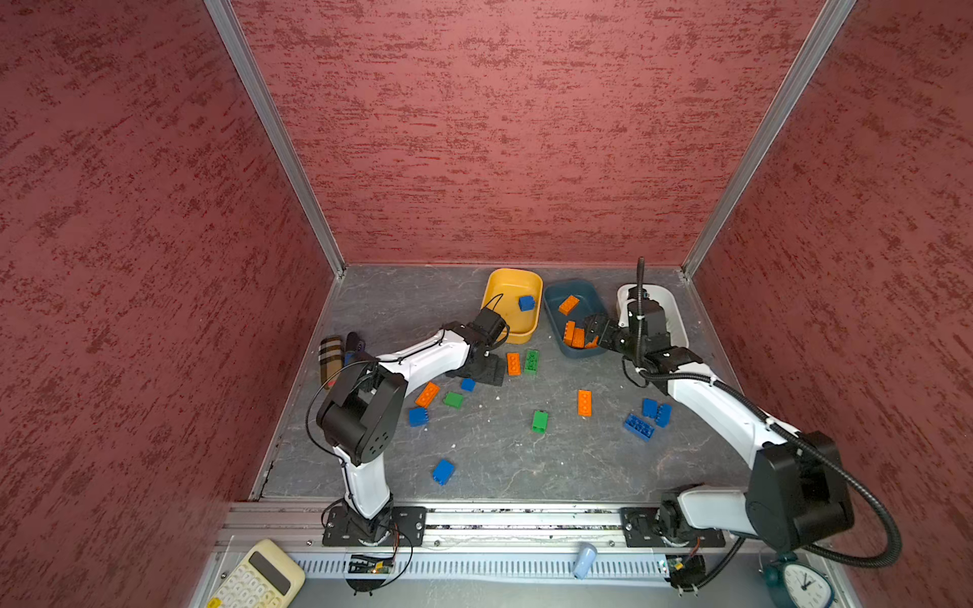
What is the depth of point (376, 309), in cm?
112.2
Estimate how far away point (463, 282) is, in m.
1.20
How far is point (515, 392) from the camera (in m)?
0.95
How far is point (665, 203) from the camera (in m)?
1.08
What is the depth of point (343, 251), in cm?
123.9
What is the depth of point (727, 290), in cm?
108.6
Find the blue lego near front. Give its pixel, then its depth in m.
(443, 469), 0.833 m
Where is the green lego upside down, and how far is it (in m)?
(532, 356), 1.003 m
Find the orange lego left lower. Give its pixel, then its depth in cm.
(428, 394), 93.9 cm
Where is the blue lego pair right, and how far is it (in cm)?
(661, 413), 89.7 cm
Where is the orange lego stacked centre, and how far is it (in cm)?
(570, 325), 104.8 cm
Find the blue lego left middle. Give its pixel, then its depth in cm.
(418, 416), 88.9 cm
